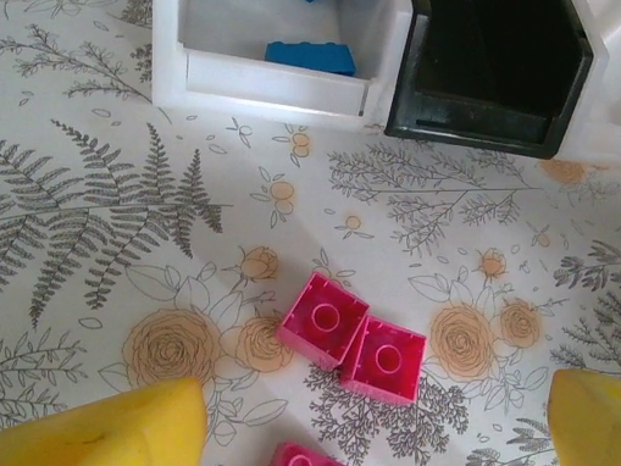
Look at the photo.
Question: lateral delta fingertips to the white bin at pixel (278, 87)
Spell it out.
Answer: five centimetres left

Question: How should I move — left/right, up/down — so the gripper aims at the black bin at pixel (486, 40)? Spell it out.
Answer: nine centimetres right and four centimetres up

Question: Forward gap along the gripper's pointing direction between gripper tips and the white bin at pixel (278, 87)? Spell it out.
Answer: eighteen centimetres

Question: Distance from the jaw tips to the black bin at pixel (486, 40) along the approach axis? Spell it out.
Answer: thirty-three centimetres

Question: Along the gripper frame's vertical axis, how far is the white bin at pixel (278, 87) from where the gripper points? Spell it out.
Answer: three centimetres up

